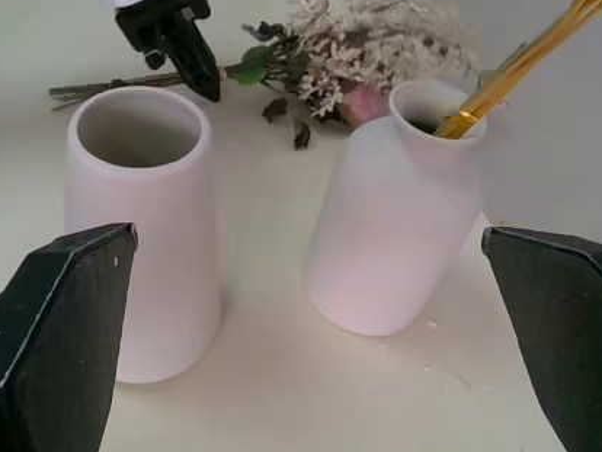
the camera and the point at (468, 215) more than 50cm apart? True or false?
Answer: false
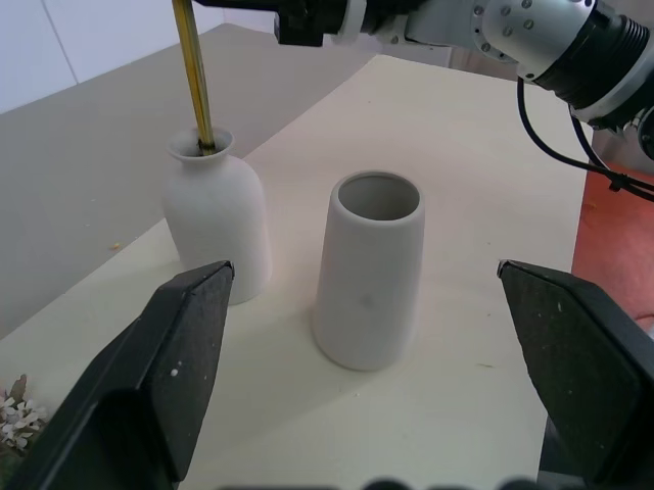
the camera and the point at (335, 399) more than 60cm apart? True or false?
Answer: false
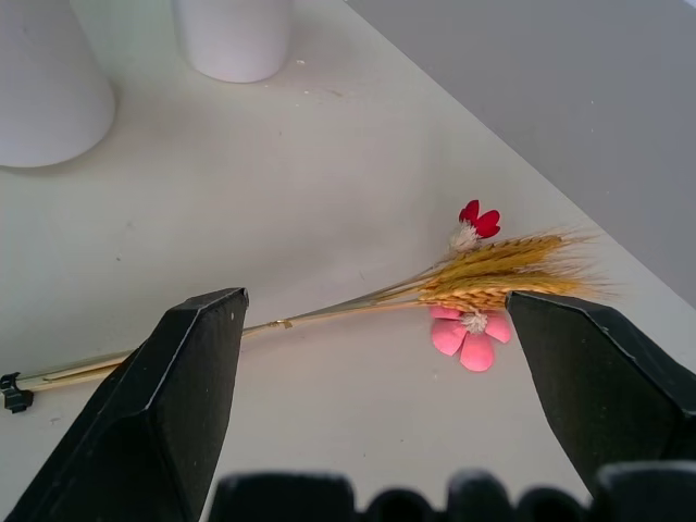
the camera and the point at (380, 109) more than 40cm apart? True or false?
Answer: false
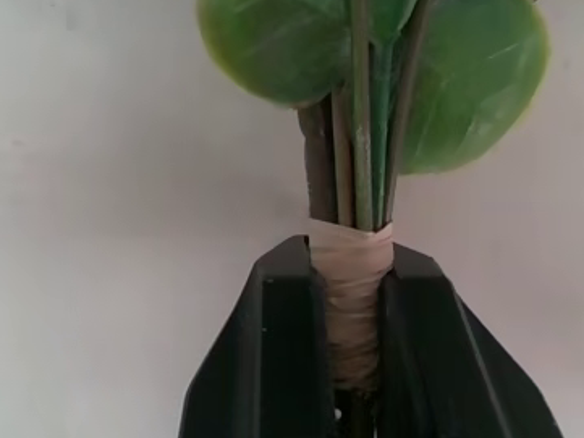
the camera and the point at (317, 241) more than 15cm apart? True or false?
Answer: false
